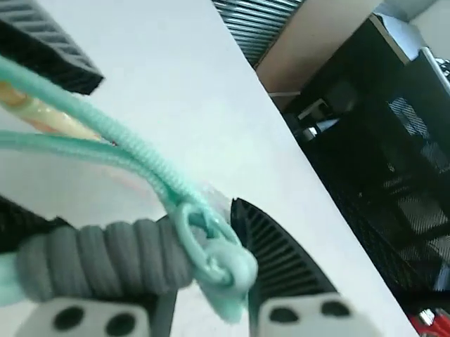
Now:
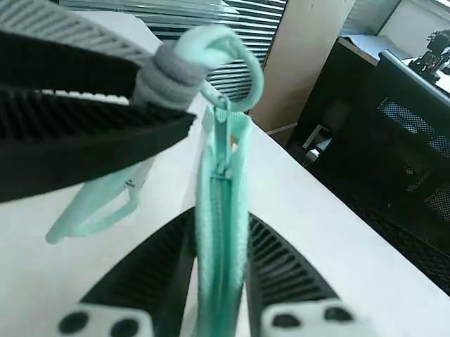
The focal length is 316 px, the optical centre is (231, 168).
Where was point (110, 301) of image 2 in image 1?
on the gripper
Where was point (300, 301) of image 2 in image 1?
on the gripper
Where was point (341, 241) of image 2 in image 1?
hidden
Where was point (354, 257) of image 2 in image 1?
hidden
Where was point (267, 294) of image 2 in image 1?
on the gripper
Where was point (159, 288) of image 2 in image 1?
on the gripper
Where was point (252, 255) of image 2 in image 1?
on the gripper
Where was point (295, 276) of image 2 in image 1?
on the gripper
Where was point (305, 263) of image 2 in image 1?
on the gripper
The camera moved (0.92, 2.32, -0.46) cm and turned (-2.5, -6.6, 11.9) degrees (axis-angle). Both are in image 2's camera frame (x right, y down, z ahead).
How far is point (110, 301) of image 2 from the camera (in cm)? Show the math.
Same point in image 1: it moves with the camera, so can't triangulate
Depth ≈ 8.3 cm
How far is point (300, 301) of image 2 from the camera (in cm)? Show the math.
Same point in image 1: it moves with the camera, so can't triangulate
Depth ≈ 8.6 cm
